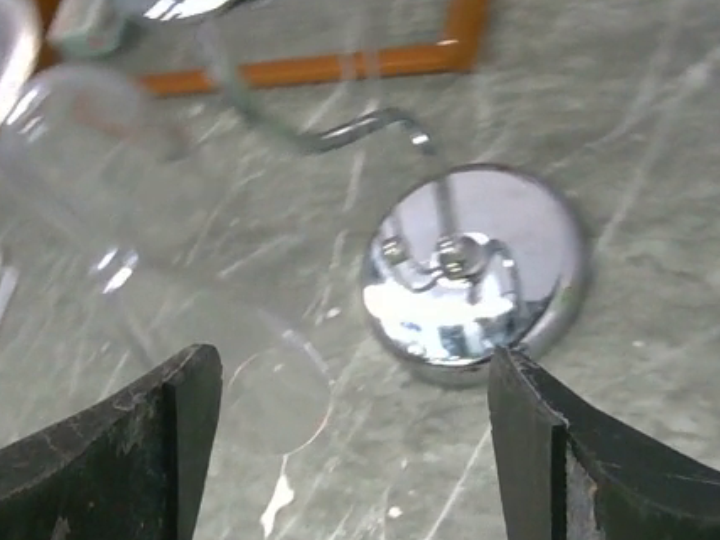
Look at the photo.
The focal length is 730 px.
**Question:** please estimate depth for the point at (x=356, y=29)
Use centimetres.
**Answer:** 60.5 centimetres.

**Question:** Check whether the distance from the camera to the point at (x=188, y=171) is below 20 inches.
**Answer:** No.

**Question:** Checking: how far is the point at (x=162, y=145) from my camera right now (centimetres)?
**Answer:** 65.6 centimetres.

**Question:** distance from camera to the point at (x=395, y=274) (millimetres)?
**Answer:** 476 millimetres.

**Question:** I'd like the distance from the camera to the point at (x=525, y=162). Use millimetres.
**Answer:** 487 millimetres.

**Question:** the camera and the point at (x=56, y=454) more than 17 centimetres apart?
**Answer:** No.

